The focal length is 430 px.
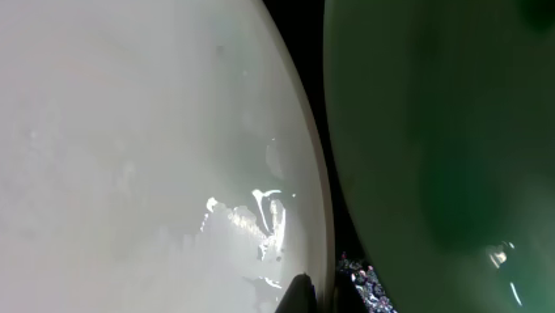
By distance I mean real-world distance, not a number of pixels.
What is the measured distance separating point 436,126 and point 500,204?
0.078 ft

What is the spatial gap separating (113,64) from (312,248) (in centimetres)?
6.0

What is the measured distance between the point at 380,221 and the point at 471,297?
0.028 m

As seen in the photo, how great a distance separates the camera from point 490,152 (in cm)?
7.9

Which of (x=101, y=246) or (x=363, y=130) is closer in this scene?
(x=363, y=130)

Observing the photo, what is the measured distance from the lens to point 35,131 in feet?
0.361

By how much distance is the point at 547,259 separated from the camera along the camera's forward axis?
0.084 meters

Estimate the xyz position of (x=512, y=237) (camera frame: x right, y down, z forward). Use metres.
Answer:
(0.050, 0.017, 0.085)

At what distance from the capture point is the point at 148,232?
0.360 ft

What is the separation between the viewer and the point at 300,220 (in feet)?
0.309

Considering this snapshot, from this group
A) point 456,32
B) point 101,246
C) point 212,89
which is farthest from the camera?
point 101,246

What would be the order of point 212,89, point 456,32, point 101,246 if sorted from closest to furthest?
point 456,32, point 212,89, point 101,246

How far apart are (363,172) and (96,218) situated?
72 mm

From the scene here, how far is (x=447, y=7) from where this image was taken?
7.0 centimetres

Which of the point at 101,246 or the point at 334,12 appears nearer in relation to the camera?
the point at 334,12

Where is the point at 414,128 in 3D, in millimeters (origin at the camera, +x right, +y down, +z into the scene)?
(26, -5, 78)

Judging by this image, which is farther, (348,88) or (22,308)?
(22,308)

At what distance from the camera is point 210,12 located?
0.282 feet

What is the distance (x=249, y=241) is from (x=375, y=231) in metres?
0.030

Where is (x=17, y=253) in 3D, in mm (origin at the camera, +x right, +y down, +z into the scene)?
(-73, 27, 126)

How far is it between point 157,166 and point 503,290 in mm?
83

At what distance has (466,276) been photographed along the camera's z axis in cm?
8.9

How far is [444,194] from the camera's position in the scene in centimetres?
8.1
